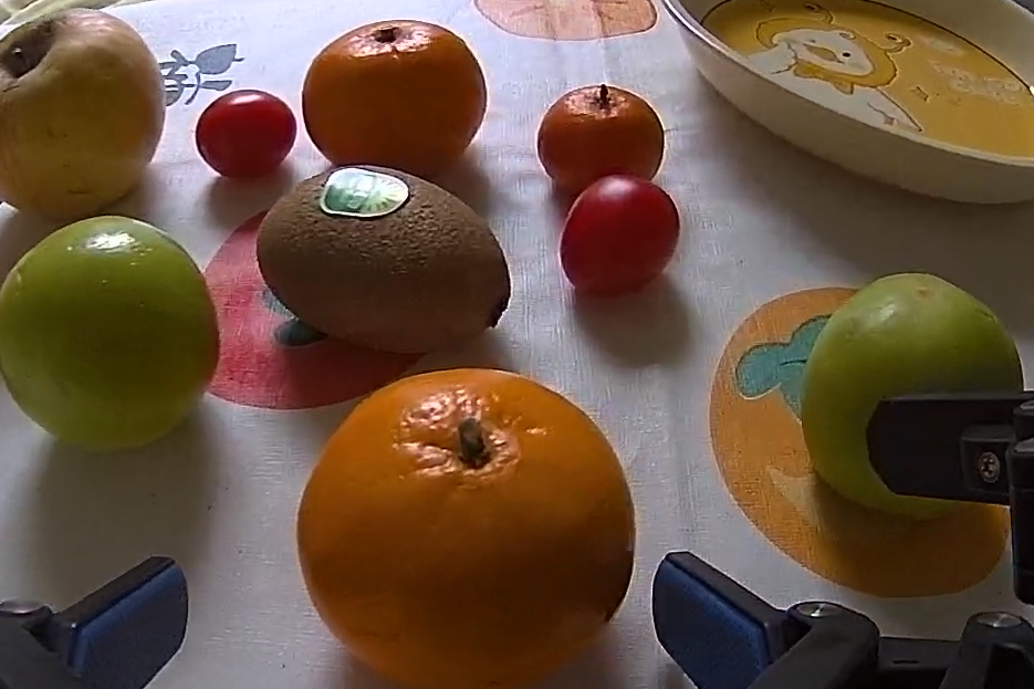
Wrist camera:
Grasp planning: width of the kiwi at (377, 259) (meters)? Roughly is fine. 0.04 m
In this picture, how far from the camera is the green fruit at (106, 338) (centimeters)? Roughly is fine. 17 cm
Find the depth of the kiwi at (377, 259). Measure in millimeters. 191 mm
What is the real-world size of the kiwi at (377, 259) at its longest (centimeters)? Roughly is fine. 6 cm
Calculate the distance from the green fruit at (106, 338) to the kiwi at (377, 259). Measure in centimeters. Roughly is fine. 6 cm
